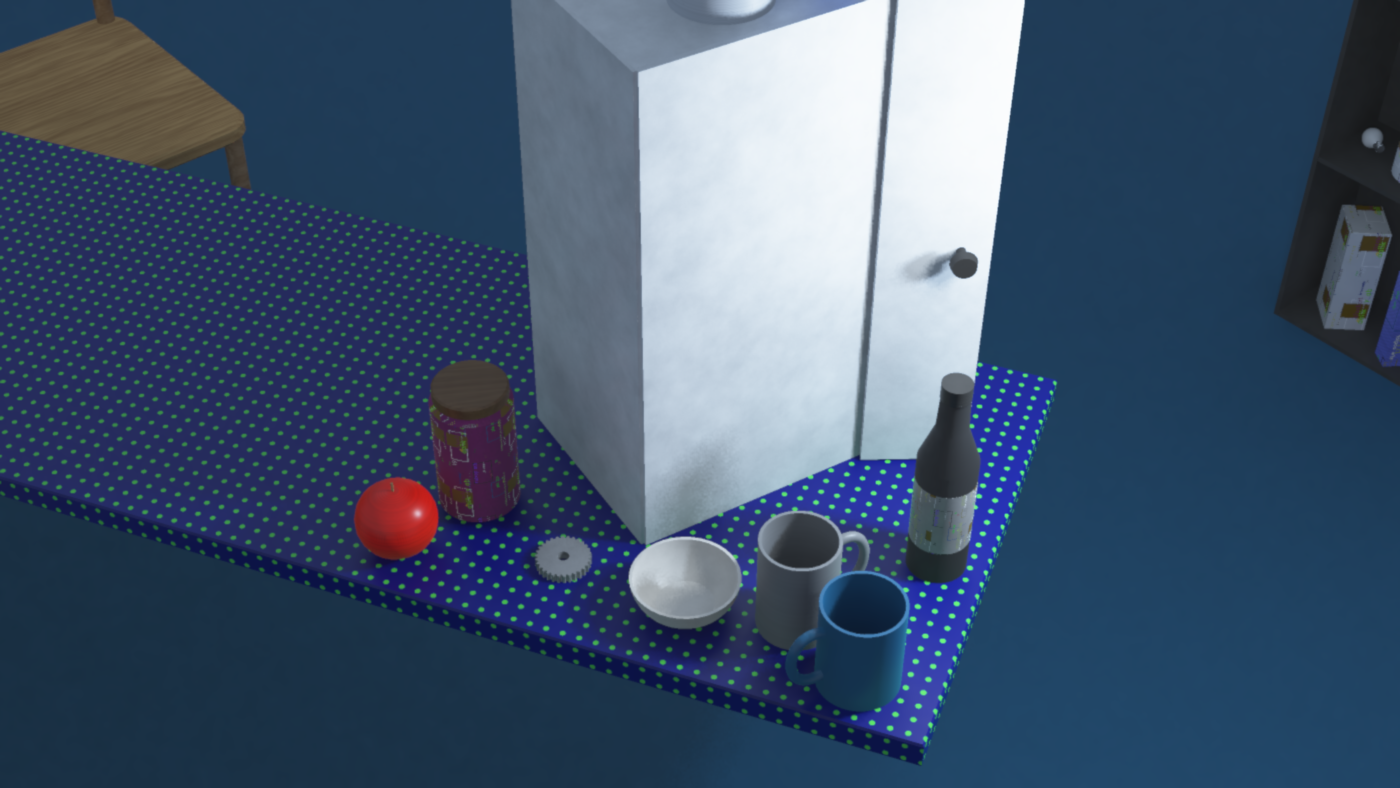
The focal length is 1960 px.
To grasp the bottle at (944, 488), what opening width is needed?
A. 0.04 metres B. 0.06 metres C. 0.01 metres D. 0.02 metres
B
narrower than 0.19 metres, the bowl at (685, 581)?
A. Yes B. No
A
Estimate the camera's range to the gear at (563, 567).
A. 1.90 metres B. 1.23 metres
A
